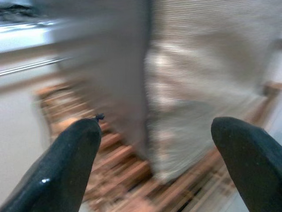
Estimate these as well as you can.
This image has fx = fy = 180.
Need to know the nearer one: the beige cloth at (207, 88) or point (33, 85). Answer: beige cloth at (207, 88)
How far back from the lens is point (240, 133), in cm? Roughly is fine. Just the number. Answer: 8
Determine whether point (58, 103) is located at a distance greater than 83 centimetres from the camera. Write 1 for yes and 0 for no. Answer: 0
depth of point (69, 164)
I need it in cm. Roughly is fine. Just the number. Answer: 6
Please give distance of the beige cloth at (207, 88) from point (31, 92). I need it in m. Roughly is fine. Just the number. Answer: 0.53
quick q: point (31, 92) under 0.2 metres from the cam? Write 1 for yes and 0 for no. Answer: 0
